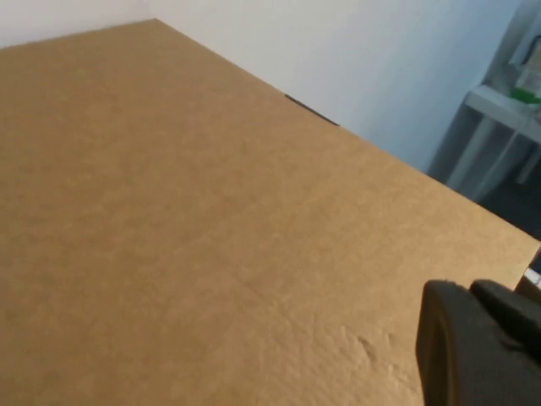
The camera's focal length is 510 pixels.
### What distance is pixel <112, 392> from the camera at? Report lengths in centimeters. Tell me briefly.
19.6cm from the camera.

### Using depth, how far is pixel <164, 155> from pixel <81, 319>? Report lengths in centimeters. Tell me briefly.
13.3cm

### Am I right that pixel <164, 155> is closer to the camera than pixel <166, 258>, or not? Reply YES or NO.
NO.

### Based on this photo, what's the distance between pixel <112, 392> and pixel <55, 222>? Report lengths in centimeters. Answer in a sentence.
I get 10.3cm.

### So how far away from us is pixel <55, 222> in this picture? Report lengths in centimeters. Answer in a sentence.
It's roughly 26.2cm from the lens.

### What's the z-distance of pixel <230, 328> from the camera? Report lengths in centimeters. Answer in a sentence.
Its depth is about 22.8cm.

